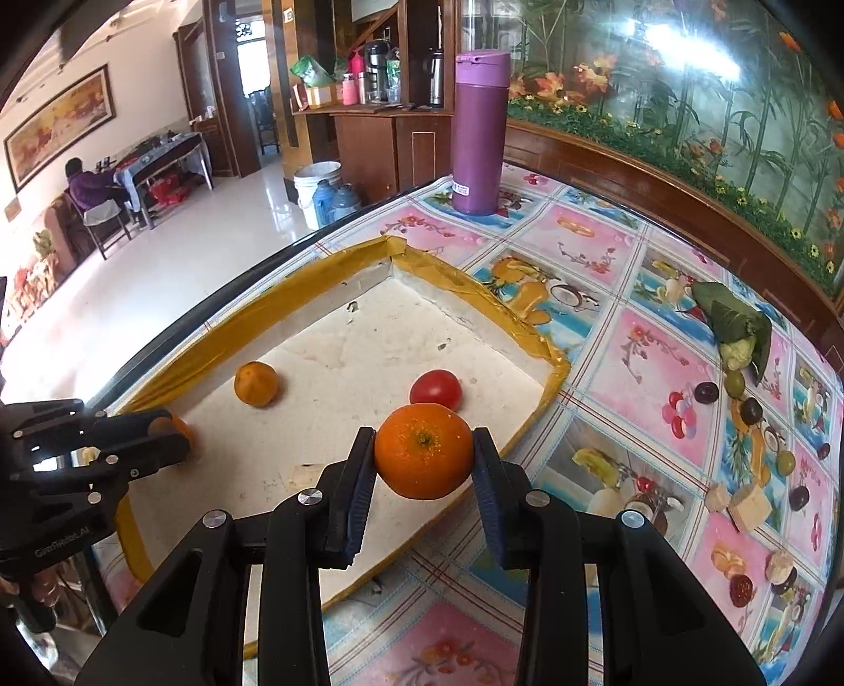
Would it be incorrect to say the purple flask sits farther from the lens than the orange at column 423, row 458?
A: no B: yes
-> A
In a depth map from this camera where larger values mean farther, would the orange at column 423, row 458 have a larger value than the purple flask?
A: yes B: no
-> B
